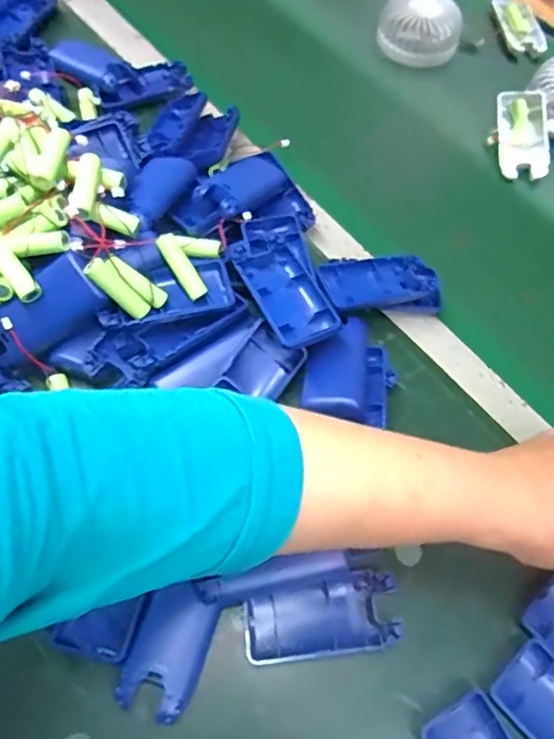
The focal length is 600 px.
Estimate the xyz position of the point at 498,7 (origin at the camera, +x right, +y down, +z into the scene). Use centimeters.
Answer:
(25.9, -42.4, 67.4)

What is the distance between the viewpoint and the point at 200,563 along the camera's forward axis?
0.874 ft

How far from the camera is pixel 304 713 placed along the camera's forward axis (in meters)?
0.358

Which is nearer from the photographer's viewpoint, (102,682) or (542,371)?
(102,682)

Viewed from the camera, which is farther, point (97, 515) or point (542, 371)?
point (542, 371)

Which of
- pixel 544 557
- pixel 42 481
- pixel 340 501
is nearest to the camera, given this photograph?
pixel 42 481

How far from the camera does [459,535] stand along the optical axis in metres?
0.300

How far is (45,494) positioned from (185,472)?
0.054m

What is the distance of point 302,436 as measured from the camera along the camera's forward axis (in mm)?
280

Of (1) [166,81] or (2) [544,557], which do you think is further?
(1) [166,81]

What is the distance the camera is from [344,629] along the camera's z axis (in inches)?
14.77

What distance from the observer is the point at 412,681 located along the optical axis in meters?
0.363

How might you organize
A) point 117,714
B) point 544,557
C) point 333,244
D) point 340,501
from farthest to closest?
point 333,244 → point 117,714 → point 544,557 → point 340,501

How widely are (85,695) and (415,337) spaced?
0.334 meters

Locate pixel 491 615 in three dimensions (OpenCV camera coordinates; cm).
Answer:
(13.7, 15.7, 38.3)

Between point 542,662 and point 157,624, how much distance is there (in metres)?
0.233

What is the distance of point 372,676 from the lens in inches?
14.35

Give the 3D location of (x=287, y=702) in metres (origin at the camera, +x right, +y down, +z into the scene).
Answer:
(0.007, 0.197, 0.361)

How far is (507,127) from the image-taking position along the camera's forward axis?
575mm

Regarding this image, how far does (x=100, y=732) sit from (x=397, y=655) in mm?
178

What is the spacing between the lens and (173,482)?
0.247 m

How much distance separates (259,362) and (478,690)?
9.67 inches

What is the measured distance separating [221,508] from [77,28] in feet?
1.989
